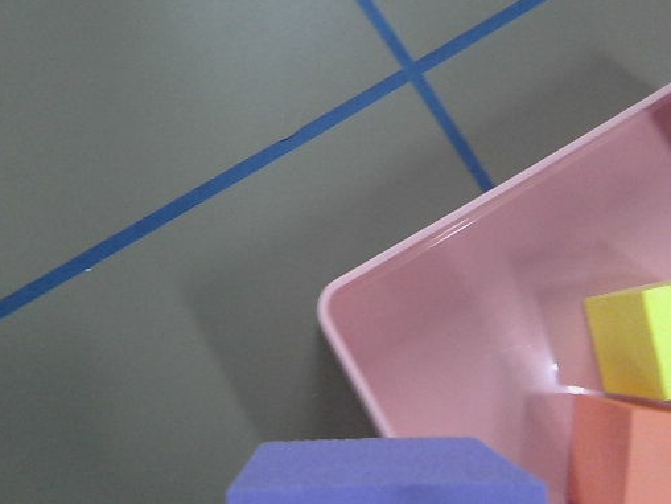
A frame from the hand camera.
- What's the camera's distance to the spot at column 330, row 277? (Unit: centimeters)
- About 38.8 cm
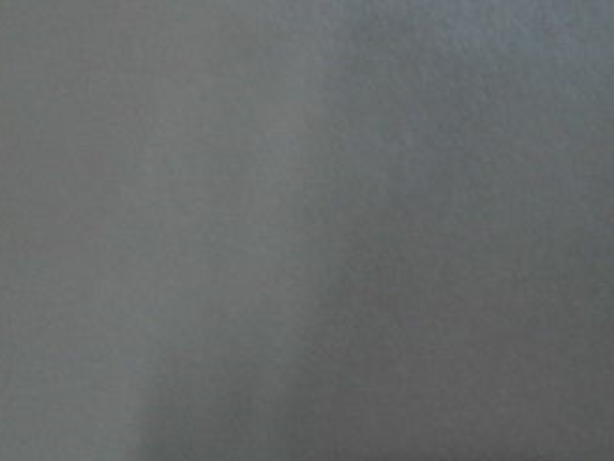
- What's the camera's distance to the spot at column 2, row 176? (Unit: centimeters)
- About 20.3 cm
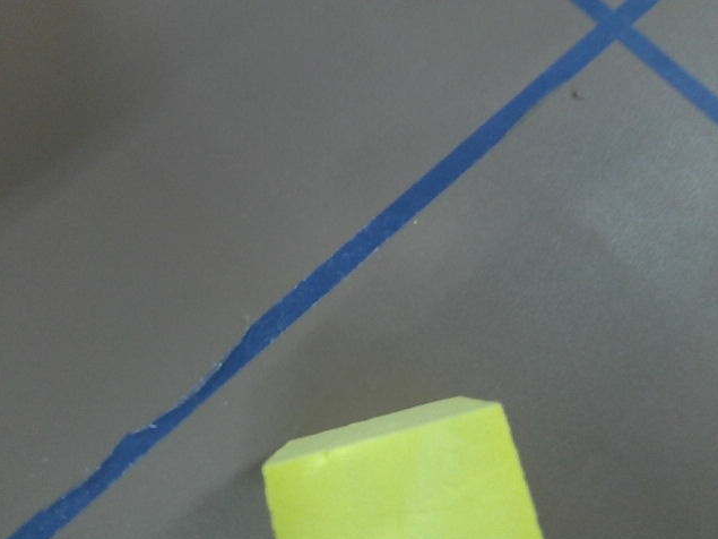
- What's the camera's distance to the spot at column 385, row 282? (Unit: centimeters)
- About 20.2 cm
